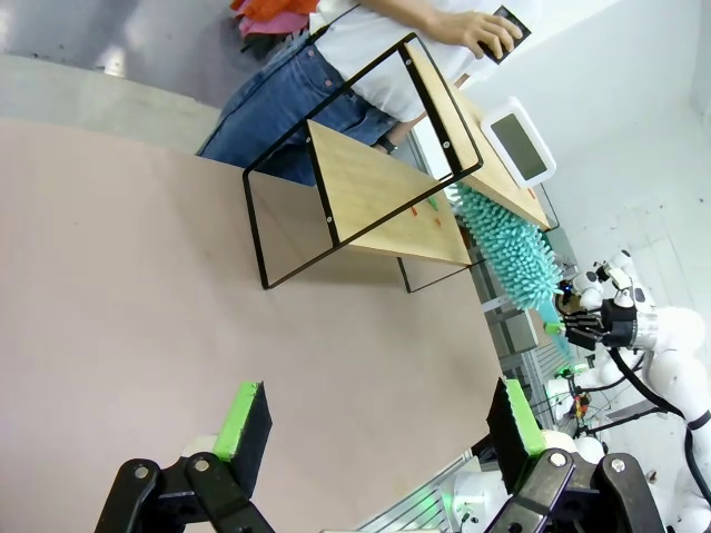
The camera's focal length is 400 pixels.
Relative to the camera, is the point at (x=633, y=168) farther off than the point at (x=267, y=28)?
Yes.
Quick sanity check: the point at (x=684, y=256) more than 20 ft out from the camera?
No.
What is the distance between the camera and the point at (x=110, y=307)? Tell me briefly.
Close to 1.4 ft.
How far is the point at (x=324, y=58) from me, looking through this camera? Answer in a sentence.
That's 2.3 ft.
